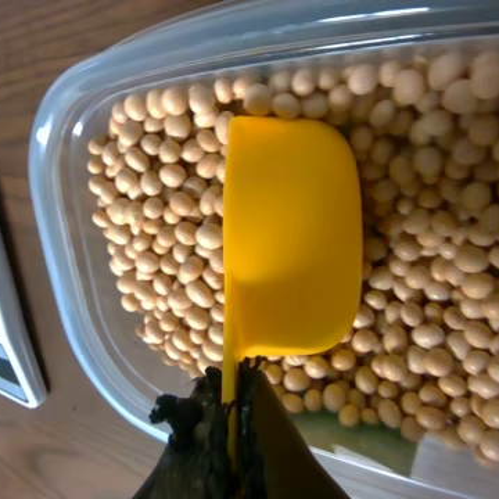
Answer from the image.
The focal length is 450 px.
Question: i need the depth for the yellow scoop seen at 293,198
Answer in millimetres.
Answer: 100 mm.

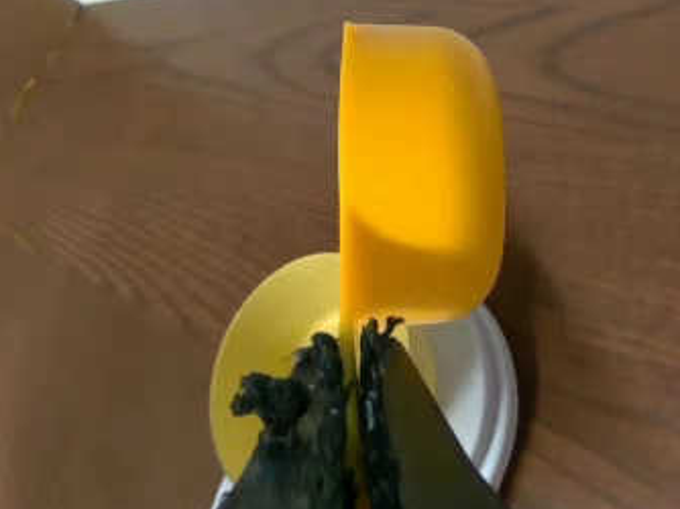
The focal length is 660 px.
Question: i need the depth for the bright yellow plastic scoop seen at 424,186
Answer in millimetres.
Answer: 100 mm.

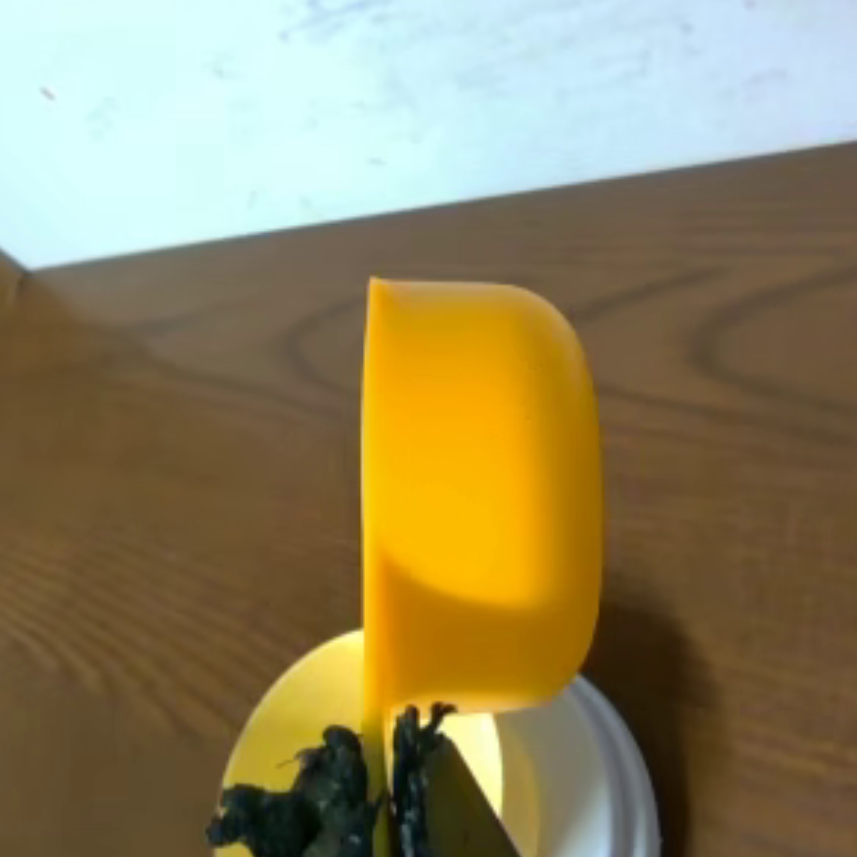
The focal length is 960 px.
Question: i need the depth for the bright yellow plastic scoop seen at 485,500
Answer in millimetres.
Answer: 101 mm.

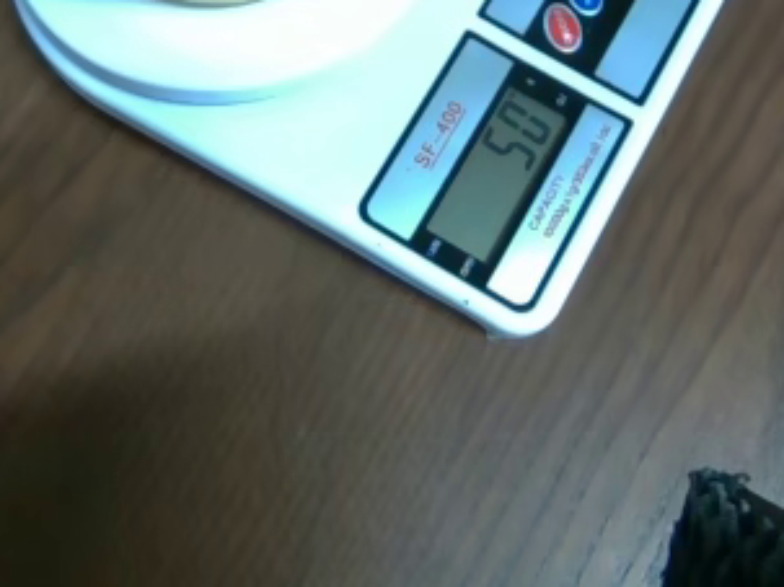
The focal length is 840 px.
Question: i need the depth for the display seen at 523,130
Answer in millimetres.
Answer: 244 mm.

